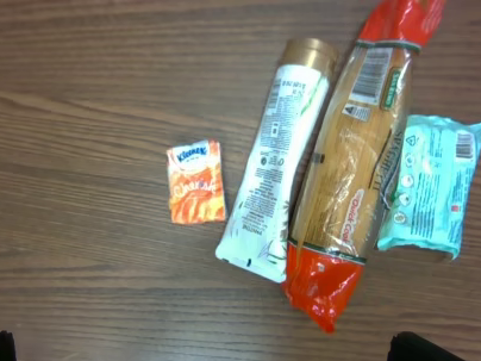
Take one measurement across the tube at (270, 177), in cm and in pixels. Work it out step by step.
True size: about 20.7 cm
Edge pixels: (249, 269), (303, 39)
Apparent size = sqrt((303 - 249)^2 + (269 - 39)^2) = 236 px
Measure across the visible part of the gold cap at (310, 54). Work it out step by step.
True size: about 4.3 cm
Edge pixels: (286, 49), (335, 60)
Apparent size = sqrt((335 - 286)^2 + (60 - 49)^2) = 50 px
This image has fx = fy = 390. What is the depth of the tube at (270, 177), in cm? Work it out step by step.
Distance = focal length * true size / apparent size = 390 * 20.7 / 236 = 34.2 cm
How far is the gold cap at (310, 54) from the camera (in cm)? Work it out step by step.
Distance = focal length * true size / apparent size = 390 * 4.3 / 50 = 33.5 cm
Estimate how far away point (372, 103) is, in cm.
31.7
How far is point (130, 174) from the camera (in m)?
0.393
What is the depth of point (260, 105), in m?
0.377
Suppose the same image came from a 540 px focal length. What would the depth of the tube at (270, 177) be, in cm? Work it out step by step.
Distance = focal length * true size / apparent size = 540 * 20.7 / 236 = 47.4 cm
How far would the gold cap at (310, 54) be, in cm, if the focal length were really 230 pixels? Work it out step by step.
Distance = focal length * true size / apparent size = 230 * 4.3 / 50 = 19.8 cm
